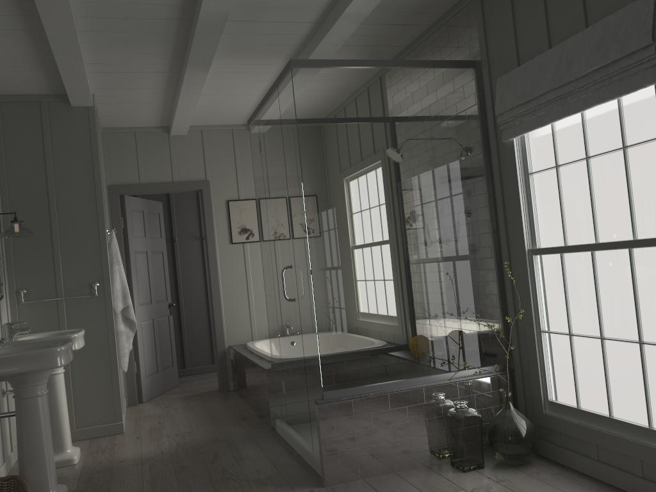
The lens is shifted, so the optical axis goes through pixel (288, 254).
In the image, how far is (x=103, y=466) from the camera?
3.80 m

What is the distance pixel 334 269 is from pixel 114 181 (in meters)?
3.29

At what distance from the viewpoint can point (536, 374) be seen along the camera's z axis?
320 centimetres

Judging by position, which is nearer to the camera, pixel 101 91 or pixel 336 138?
pixel 336 138

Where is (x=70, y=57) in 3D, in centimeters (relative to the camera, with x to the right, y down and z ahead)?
(-140, -127, 364)

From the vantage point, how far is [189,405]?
538cm

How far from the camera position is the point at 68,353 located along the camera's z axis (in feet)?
10.5

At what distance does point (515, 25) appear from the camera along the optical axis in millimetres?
3132

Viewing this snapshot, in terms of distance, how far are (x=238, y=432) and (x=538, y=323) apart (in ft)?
7.58

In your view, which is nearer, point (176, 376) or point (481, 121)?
point (481, 121)

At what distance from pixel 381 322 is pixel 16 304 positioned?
2915 millimetres

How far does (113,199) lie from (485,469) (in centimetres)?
417

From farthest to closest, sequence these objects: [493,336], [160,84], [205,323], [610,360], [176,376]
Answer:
[205,323] > [176,376] > [160,84] > [493,336] > [610,360]

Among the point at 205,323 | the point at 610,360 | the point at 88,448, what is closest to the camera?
the point at 610,360

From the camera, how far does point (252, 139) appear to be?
4.25m

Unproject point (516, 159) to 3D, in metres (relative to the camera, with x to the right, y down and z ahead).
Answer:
(1.29, -0.54, 3.20)

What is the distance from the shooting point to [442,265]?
3.36 m

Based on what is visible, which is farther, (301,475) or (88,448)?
(88,448)

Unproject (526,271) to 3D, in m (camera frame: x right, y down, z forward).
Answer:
(1.35, 0.10, 3.20)

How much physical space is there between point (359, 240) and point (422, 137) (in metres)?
0.74

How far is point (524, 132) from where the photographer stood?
3072 mm

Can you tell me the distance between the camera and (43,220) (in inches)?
178

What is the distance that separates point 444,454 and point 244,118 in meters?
3.85
